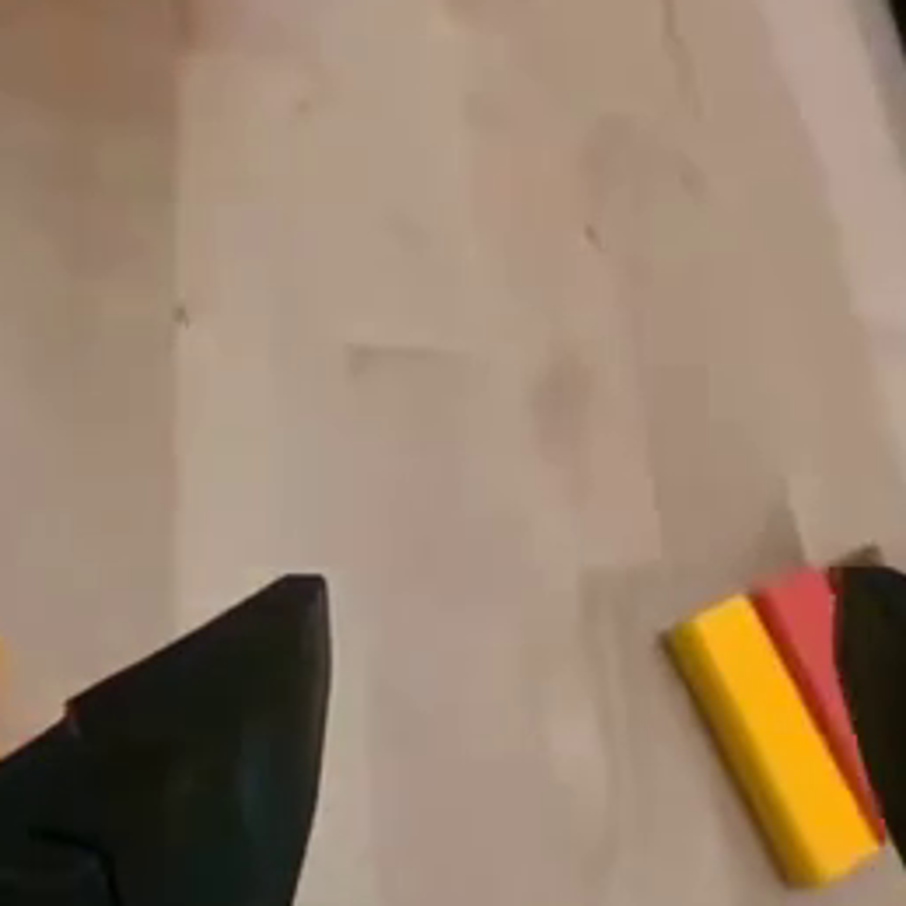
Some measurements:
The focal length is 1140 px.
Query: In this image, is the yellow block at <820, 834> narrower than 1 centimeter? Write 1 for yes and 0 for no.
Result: 0
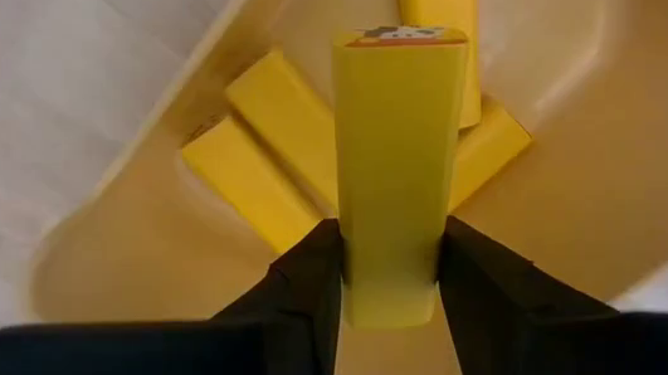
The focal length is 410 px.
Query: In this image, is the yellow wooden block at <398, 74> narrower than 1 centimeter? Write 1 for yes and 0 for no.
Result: 0
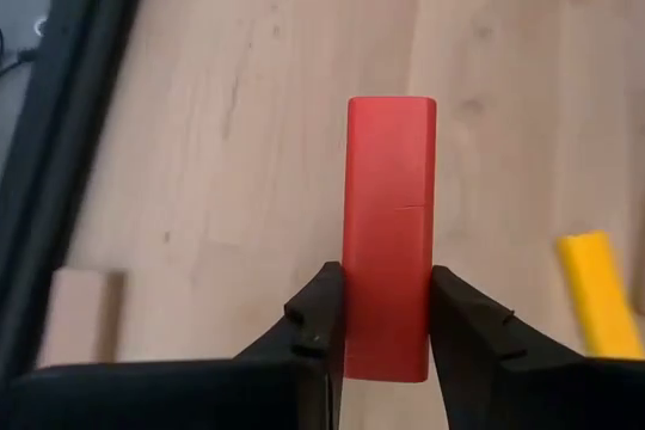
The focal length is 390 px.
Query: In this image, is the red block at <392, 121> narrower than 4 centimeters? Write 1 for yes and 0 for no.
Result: 1
